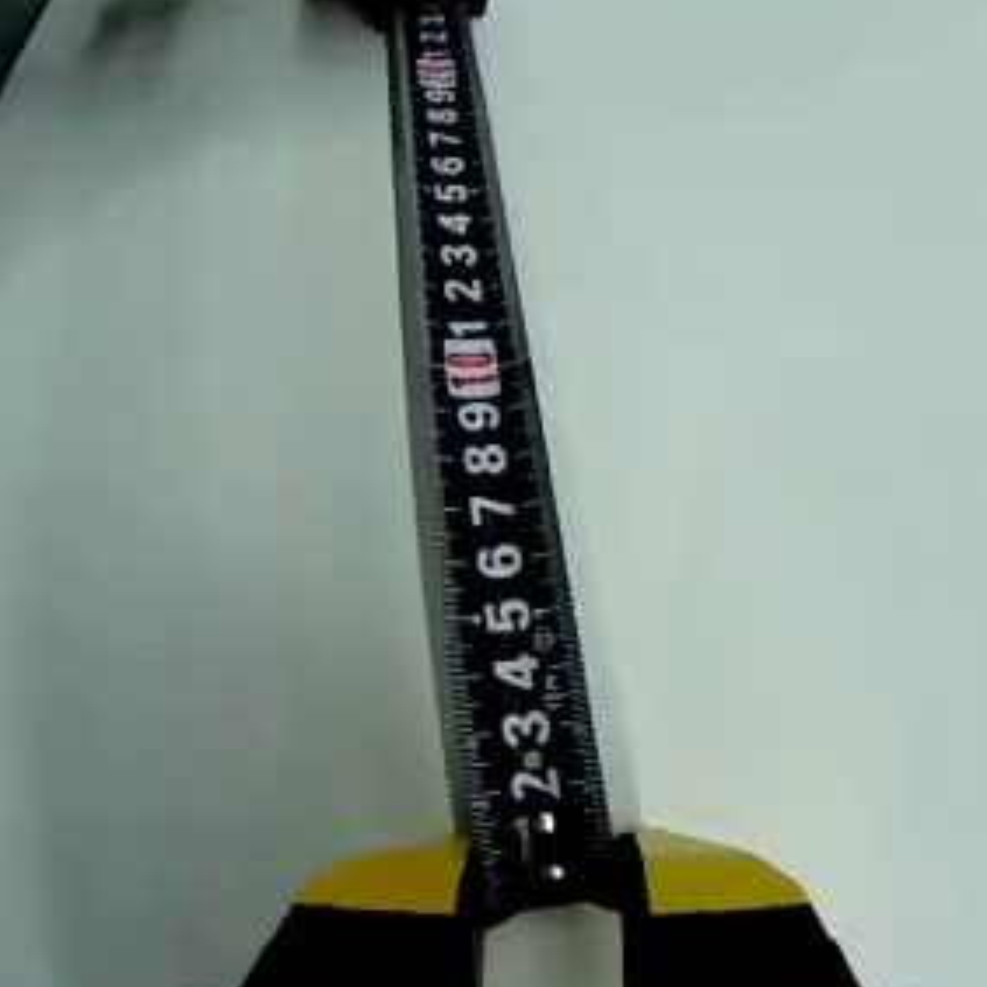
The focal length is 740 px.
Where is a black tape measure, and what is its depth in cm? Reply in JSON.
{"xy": [495, 582], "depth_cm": 12.9}
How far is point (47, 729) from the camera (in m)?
0.132
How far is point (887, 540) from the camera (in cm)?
14.3
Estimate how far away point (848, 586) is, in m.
0.140
